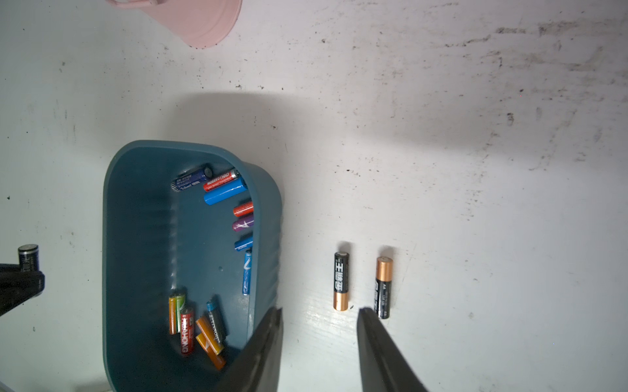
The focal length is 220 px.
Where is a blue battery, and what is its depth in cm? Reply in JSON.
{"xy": [234, 187], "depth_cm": 22.3}
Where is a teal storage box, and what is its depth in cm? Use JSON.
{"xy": [168, 237], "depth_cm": 25.8}
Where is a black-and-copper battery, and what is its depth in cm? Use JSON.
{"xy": [341, 257], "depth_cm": 19.8}
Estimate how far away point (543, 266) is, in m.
0.17
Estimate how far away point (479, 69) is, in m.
0.17
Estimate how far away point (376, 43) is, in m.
0.19
